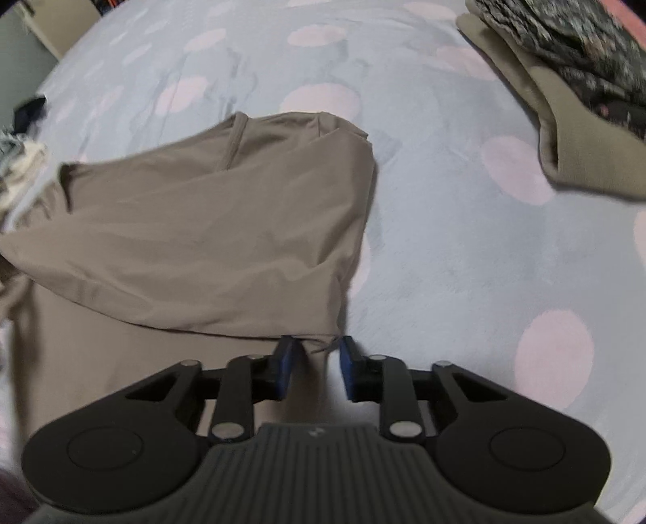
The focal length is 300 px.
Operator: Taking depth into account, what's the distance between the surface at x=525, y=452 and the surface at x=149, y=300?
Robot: 23.2 centimetres
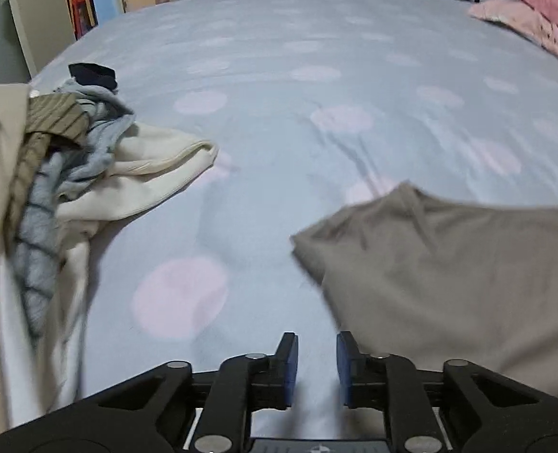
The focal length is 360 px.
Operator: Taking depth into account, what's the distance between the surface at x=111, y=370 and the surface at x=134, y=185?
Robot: 16.7 centimetres
